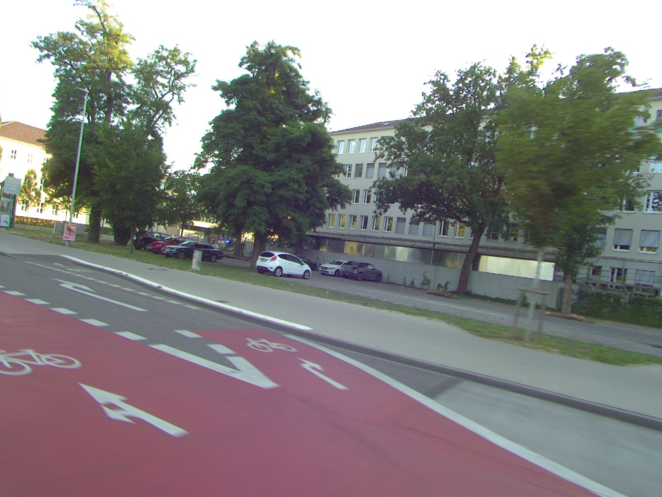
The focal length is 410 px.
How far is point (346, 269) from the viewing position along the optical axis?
34880 millimetres

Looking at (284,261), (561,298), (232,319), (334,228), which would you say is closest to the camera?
(232,319)

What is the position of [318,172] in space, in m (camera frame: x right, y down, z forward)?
(-0.82, -4.67, 26.31)

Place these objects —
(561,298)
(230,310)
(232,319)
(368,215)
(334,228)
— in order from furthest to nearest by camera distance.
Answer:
(334,228) → (368,215) → (561,298) → (230,310) → (232,319)

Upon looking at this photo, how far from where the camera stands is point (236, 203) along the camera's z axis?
24.2 meters

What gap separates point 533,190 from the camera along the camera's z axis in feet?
29.0

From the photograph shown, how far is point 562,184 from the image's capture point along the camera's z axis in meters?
9.34

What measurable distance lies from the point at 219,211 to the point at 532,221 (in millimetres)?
18966

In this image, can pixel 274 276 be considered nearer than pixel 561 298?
Yes

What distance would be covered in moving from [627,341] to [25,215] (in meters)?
87.8

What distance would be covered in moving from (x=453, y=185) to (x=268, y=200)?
11.8 m

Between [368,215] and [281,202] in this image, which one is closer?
[281,202]

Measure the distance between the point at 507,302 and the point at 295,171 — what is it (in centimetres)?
1812

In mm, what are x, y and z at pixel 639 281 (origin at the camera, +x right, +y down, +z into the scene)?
(25521, 2641, 33637)

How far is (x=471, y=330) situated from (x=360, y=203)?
42.2 m

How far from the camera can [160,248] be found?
31.8 metres

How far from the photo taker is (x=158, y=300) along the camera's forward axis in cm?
1028

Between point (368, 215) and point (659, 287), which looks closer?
point (659, 287)

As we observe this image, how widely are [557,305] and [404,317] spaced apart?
22359 mm

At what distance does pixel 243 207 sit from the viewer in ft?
79.2

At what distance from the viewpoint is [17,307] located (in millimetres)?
6908

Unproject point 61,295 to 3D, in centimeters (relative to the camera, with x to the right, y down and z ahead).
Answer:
(-581, 98, 877)

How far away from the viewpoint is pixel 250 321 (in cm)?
931
